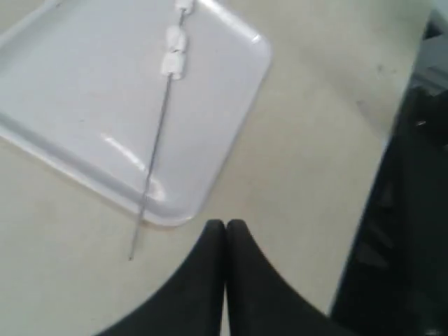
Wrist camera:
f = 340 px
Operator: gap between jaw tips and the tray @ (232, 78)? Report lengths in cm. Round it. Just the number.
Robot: 30
